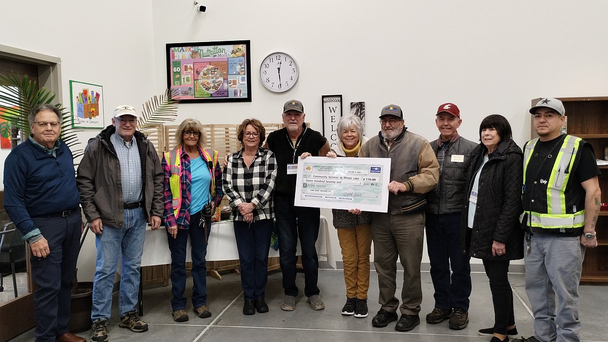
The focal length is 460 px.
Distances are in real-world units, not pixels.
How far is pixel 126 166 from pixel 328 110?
2.61 meters

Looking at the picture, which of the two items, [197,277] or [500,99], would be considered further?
[500,99]

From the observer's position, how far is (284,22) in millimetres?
5394

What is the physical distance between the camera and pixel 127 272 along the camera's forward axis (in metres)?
3.59

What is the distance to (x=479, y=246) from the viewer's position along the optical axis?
3.03 metres

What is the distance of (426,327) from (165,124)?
3.72 m

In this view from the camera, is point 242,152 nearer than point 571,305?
No

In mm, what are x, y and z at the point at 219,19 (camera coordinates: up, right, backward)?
(1811, -1012, -5477)

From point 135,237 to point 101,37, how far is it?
228cm

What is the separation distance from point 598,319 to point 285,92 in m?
3.82

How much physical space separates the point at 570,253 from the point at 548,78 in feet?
9.49

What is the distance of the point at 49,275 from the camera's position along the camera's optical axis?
2965 mm

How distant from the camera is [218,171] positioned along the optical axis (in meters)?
3.90

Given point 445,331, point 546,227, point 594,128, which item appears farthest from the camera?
point 594,128

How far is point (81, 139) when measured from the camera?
430cm

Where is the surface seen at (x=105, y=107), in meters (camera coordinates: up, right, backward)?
(0.65, -2.04, -4.69)

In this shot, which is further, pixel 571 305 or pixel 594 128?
pixel 594 128

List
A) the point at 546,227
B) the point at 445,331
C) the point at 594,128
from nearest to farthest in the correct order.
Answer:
the point at 546,227
the point at 445,331
the point at 594,128

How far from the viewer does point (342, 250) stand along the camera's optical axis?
150 inches

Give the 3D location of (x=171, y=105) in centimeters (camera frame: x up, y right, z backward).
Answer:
(78, -157, -542)

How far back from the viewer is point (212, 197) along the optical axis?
12.5 feet

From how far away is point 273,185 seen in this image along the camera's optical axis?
3.82 metres

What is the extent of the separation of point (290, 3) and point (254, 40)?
0.60 meters
